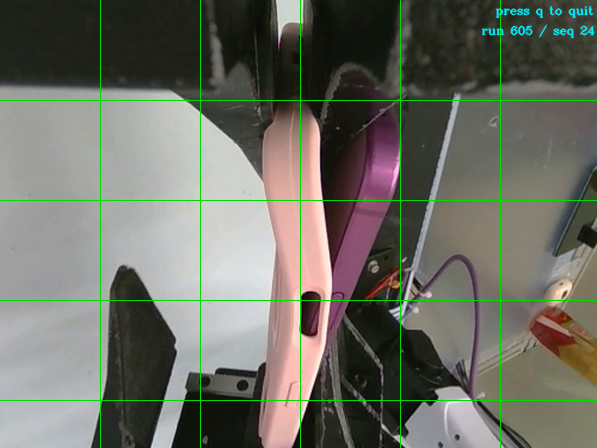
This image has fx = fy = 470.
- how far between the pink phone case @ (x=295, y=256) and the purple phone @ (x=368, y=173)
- 1.0 inches.
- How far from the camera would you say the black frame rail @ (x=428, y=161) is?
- 18.9 inches.
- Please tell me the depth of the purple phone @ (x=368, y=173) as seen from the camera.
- 4.0 inches.
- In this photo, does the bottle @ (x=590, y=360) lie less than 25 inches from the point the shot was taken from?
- No.
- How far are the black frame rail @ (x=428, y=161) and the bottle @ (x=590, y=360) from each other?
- 22.8 inches.
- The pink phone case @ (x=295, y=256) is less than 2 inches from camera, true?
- No.
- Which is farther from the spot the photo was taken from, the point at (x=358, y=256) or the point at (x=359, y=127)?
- The point at (x=358, y=256).
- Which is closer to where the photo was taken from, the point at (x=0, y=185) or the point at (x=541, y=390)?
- The point at (x=0, y=185).
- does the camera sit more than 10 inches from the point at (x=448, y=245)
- Yes.
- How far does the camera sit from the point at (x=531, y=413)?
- 50.9 inches.
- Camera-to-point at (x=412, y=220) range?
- 20.5 inches.
